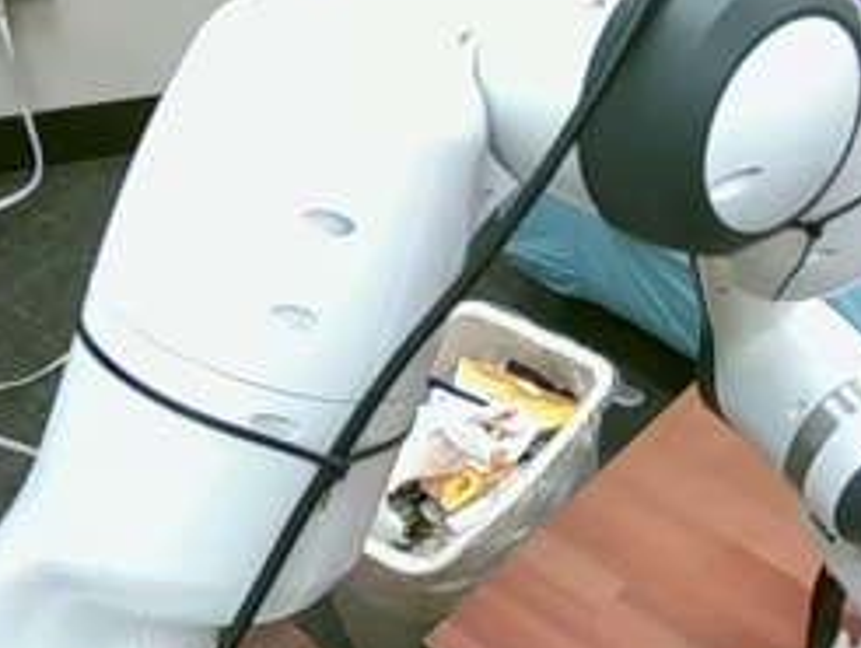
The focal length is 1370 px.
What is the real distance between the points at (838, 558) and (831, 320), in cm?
22.0
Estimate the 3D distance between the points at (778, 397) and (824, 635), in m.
0.291
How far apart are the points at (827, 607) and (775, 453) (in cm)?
24.1
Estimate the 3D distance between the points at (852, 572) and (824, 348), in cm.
22.3
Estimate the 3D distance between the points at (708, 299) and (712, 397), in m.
0.086
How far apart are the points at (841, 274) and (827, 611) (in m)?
0.466
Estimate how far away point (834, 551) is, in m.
0.974
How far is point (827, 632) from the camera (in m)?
1.019
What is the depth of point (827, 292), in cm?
60.3
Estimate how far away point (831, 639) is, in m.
1.028
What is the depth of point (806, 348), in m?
0.800
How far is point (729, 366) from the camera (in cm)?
81.3
